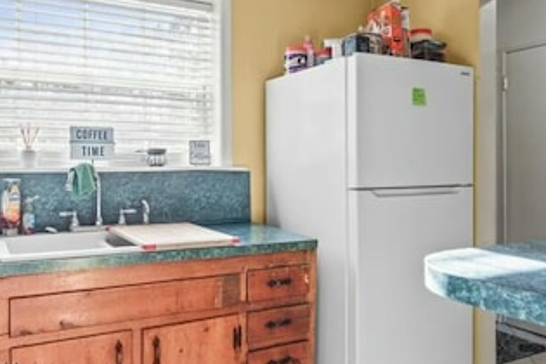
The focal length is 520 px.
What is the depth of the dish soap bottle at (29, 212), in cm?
225.2
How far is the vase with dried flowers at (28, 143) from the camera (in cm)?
229.1
